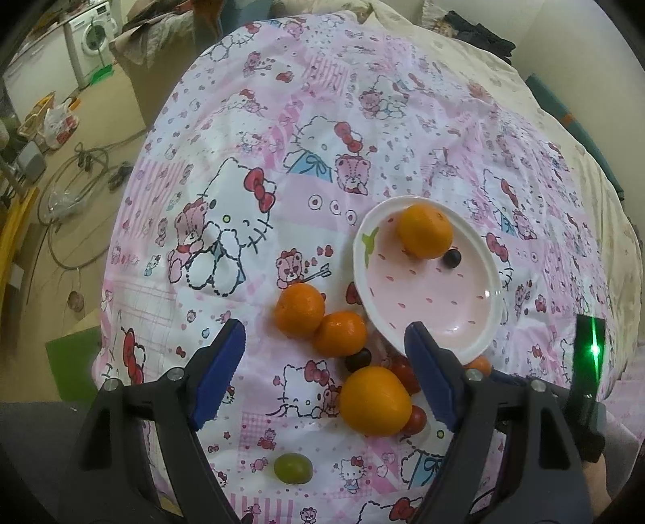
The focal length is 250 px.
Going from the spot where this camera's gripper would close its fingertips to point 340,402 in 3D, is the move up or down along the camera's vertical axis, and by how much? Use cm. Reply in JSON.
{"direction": "down", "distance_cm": 7.9}

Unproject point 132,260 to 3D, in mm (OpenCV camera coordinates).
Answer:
(-202, 2, 205)

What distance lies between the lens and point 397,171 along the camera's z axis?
305 mm

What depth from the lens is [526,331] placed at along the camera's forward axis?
0.266 metres

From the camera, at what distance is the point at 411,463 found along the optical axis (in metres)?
0.166

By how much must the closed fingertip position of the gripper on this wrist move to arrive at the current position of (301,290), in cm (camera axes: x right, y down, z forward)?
(-1.7, -1.0, 6.3)

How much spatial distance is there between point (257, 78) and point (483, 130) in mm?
474

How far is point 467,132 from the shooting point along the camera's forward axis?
394 mm

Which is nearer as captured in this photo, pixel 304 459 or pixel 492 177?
pixel 304 459

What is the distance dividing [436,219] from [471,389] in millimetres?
209

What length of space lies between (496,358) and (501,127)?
0.487 meters

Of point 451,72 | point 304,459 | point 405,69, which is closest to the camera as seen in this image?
point 304,459

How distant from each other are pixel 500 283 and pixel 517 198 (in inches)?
9.10

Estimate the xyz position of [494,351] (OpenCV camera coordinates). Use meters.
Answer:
(0.205, 0.112, 0.234)

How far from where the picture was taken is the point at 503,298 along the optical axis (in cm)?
26.4

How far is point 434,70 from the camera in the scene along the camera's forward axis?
1.677 ft

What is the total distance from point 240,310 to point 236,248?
0.055 meters

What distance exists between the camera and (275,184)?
0.247m

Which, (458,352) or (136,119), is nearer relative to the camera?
(458,352)

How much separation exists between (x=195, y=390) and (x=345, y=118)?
374 mm

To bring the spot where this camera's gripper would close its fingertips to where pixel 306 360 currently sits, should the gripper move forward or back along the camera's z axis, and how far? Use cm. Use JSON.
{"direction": "forward", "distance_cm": 6.9}

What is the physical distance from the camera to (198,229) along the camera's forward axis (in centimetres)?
20.3

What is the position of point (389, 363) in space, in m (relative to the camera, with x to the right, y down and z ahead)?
(0.063, 0.100, 0.218)

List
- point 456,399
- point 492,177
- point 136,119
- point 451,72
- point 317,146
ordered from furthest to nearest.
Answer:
1. point 136,119
2. point 451,72
3. point 492,177
4. point 317,146
5. point 456,399

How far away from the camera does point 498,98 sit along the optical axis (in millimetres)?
628

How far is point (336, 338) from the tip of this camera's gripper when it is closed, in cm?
6.4

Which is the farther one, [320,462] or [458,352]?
[458,352]
